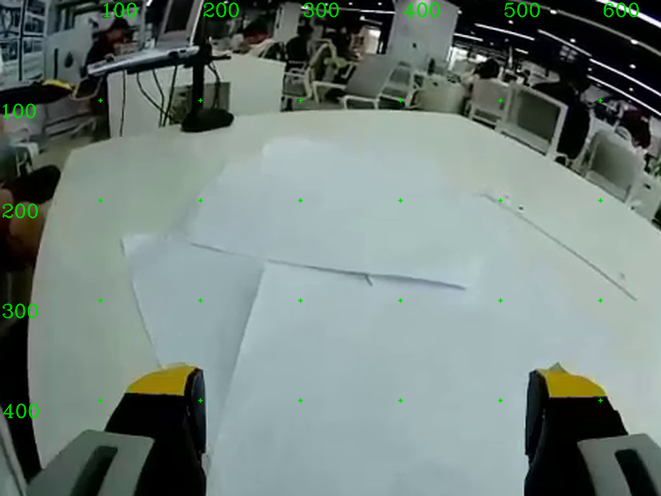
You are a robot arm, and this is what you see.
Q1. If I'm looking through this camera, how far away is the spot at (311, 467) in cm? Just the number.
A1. 12.8

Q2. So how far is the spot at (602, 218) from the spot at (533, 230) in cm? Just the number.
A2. 29.3

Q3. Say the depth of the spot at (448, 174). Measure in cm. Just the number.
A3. 46.3

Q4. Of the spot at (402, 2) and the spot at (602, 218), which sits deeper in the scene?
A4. spot at (402, 2)

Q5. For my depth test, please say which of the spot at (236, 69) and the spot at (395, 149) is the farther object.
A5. spot at (236, 69)

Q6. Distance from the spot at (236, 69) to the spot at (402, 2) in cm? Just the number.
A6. 438.0

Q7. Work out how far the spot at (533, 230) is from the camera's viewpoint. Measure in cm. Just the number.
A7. 35.5

